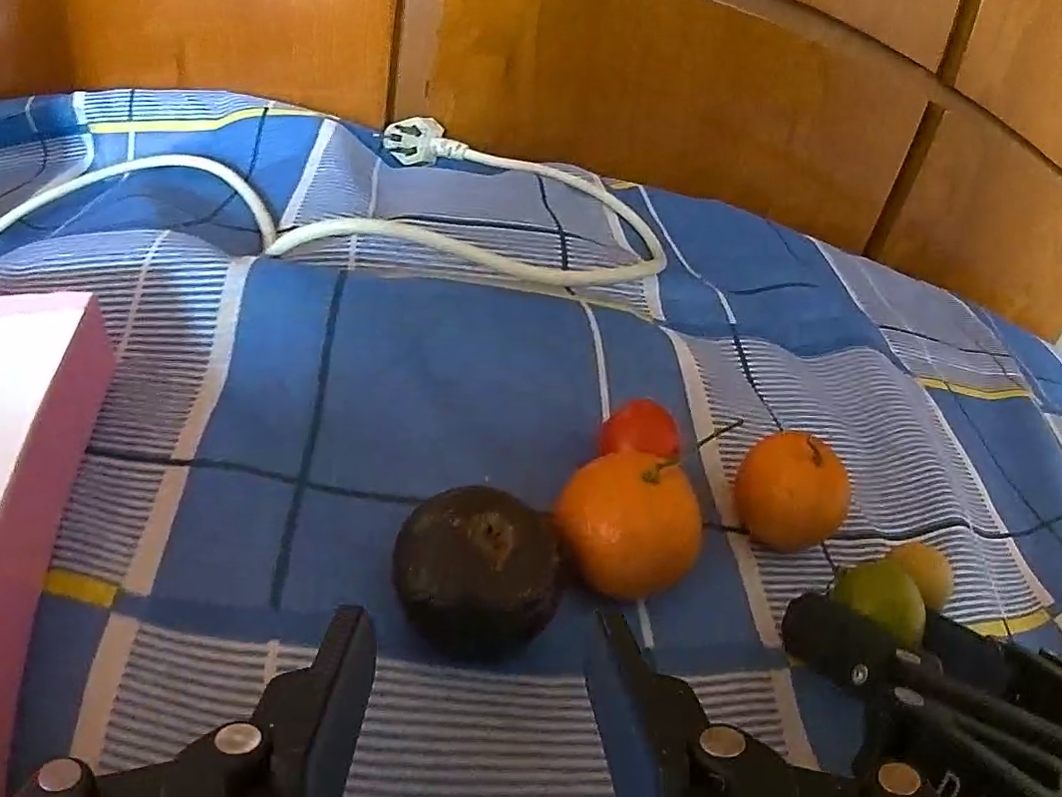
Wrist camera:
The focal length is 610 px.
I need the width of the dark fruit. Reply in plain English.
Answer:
The width of the dark fruit is 4.0 cm.
